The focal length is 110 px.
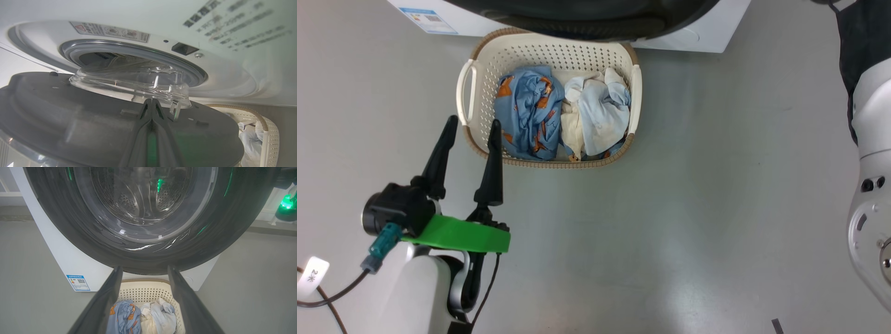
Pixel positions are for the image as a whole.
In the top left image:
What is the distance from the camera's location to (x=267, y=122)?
28.7 centimetres

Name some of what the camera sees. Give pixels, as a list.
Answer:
- grey seal [139, 51]
- glass bowl [130, 81]

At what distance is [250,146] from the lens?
1.123 feet

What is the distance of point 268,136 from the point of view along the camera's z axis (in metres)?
0.275

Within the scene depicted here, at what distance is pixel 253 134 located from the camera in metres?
0.349
